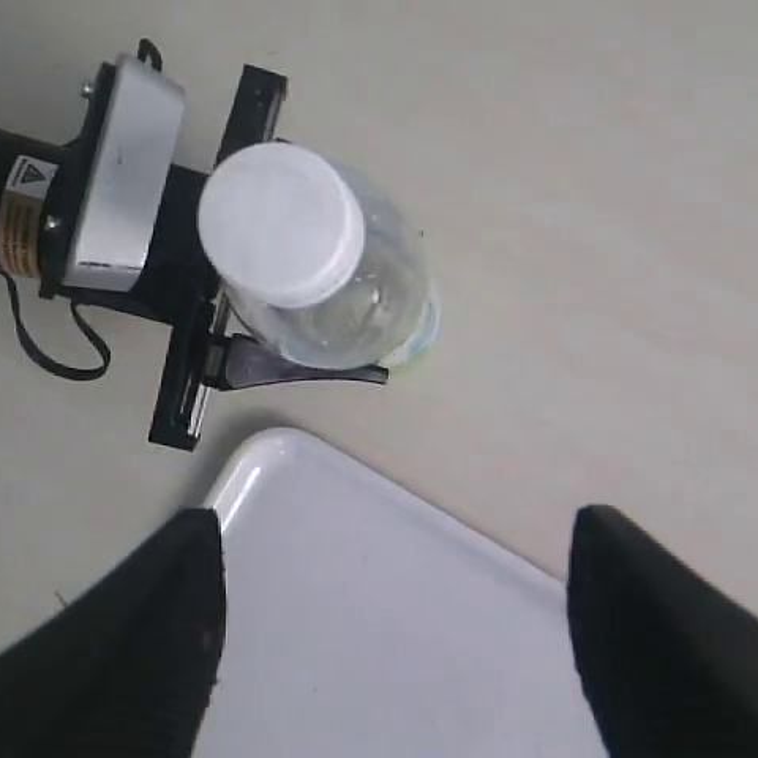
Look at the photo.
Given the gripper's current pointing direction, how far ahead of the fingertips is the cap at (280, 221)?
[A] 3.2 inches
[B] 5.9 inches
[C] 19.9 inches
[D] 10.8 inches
[A] 3.2 inches
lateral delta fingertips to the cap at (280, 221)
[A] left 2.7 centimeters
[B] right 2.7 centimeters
[A] left 2.7 centimeters
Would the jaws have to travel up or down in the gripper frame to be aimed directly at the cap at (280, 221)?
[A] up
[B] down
[A] up
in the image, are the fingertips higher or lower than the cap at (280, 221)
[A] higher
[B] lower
[B] lower
